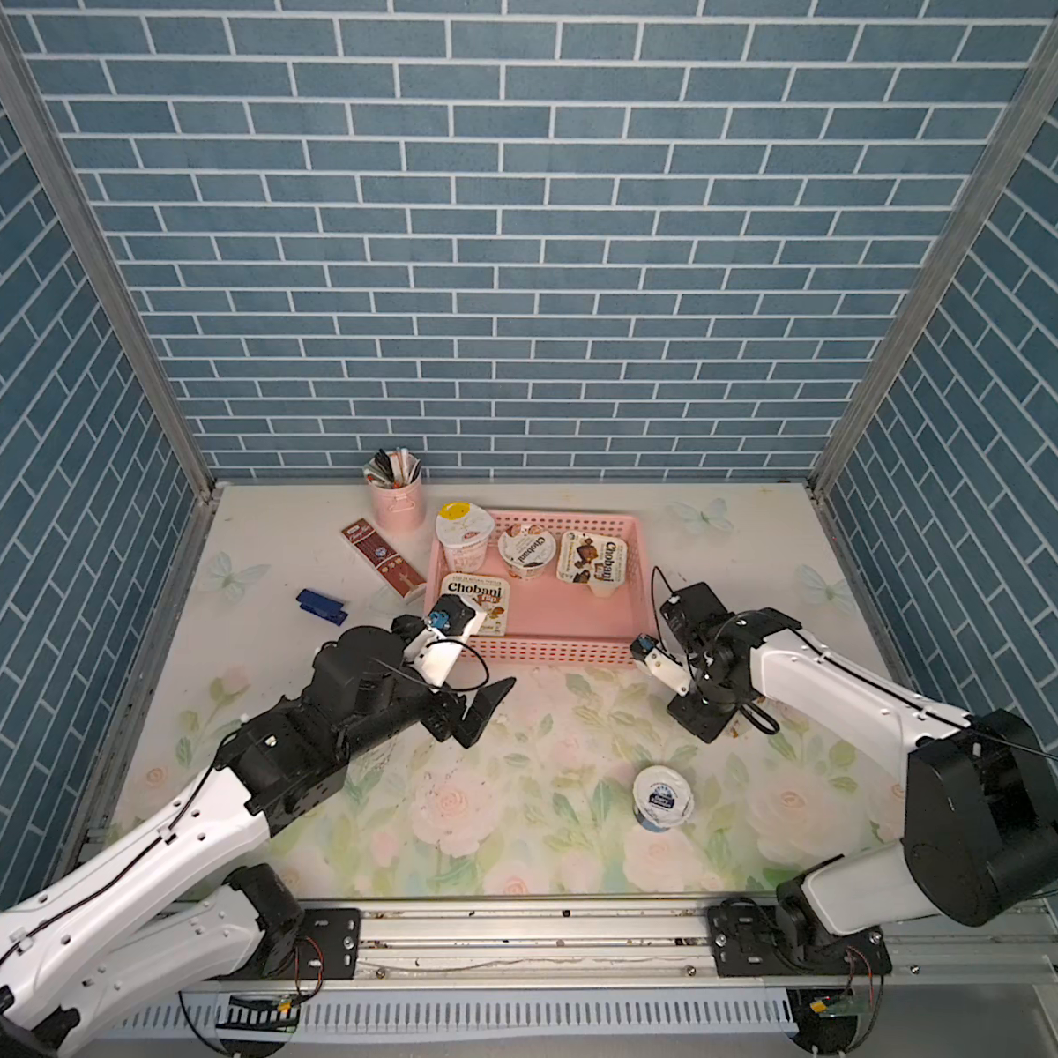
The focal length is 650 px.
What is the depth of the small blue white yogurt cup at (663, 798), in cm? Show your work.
Edge pixels: (663, 763), (663, 832)
Actual size ≈ 8.0 cm
Apparent size = 832 - 763 = 69 px
Distance = focal length · actual size / apparent size = 650 · 8.0 / 69 = 75.4 cm
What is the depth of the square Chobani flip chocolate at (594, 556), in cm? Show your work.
Edge pixels: (558, 556), (629, 556)
Actual size ≈ 11.7 cm
Apparent size = 629 - 558 = 71 px
Distance = focal length · actual size / apparent size = 650 · 11.7 / 71 = 107.1 cm
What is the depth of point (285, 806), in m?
0.508
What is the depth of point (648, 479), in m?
1.277
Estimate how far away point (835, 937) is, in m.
0.634
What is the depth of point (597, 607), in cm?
105.3
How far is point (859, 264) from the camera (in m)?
0.946
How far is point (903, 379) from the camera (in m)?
1.045
